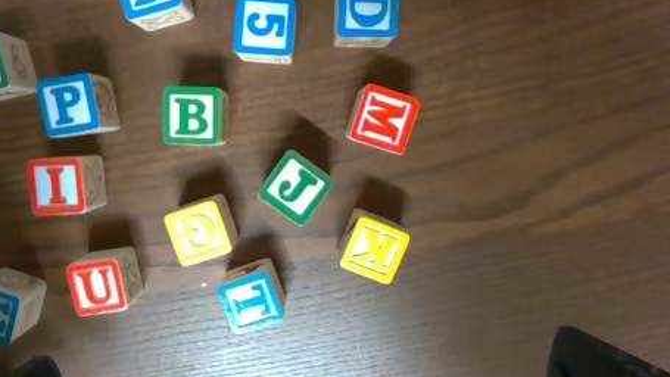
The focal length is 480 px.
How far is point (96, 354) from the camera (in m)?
0.307
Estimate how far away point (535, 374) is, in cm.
30.1
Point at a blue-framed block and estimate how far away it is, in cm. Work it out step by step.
Pixel: (259, 279)
Opposite edges: (226, 312), (276, 294)
Span in pixels = √((276 − 226)² + (312 − 294)²) = 53 px
Physical span ≈ 3.0 cm
Distance from the camera = focal length × physical span / span in pixels = 480 × 3.0 / 53 = 27.2 cm
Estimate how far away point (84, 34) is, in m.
0.276
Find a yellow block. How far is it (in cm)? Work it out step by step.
Pixel: (377, 245)
Opposite edges: (349, 240), (401, 261)
Span in pixels = √((401 − 349)² + (261 − 240)²) = 56 px
Physical span ≈ 3.1 cm
Distance from the camera = focal length × physical span / span in pixels = 480 × 3.1 / 56 = 26.6 cm
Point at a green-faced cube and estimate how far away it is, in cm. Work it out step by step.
Pixel: (296, 187)
Opposite edges: (272, 171), (319, 204)
Span in pixels = √((319 − 272)² + (204 − 171)²) = 57 px
Physical span ≈ 3.1 cm
Distance from the camera = focal length × physical span / span in pixels = 480 × 3.1 / 57 = 26.1 cm
